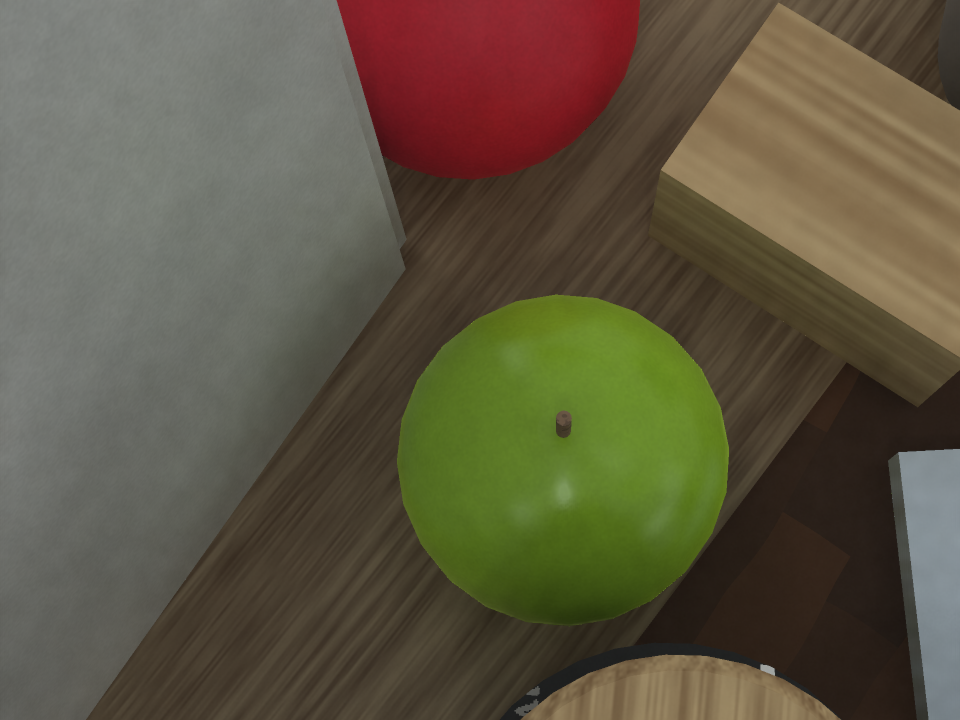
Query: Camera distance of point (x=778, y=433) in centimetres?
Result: approximately 31.1 centimetres
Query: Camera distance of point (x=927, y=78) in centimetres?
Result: approximately 32.7 centimetres
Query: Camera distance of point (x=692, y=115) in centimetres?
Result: approximately 32.7 centimetres
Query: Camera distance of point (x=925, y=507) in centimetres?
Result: approximately 29.8 centimetres
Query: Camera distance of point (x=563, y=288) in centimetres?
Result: approximately 32.0 centimetres
